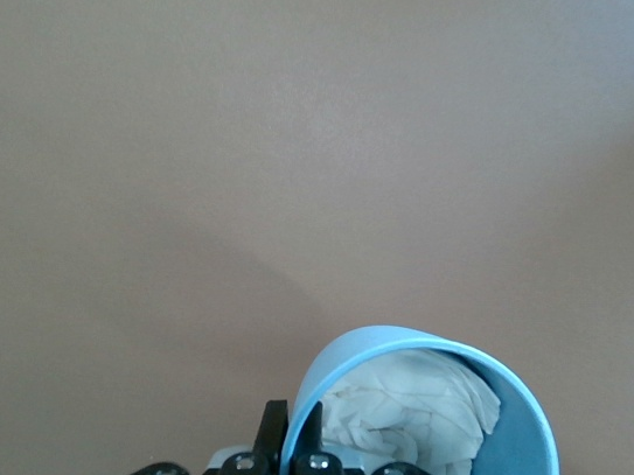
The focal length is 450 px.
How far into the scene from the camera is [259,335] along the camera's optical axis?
0.937 ft

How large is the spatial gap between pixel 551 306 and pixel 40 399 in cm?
33.5

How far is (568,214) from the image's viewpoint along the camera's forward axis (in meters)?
0.276

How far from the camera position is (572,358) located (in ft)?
0.903

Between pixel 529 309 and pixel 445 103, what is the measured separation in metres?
0.138

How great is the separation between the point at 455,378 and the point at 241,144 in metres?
0.194

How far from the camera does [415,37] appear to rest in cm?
28.1

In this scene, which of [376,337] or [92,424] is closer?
[376,337]

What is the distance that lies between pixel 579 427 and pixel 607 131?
0.185 m

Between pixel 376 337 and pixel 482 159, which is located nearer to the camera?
pixel 376 337

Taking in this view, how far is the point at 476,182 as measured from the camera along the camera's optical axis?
0.279 metres

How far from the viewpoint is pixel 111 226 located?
0.291 m

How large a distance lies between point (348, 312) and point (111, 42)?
8.95 inches

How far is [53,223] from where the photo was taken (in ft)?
0.962

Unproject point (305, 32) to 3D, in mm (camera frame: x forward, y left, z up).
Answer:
(285, 7, 127)

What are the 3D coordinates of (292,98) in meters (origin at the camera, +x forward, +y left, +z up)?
(0.285, 0.015, 0.086)

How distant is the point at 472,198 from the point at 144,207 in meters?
0.206

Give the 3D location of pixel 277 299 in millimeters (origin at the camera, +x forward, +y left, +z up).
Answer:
(285, 25, -39)

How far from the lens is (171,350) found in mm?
289

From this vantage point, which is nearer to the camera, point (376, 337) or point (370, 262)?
point (376, 337)

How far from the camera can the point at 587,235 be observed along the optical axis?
0.275m
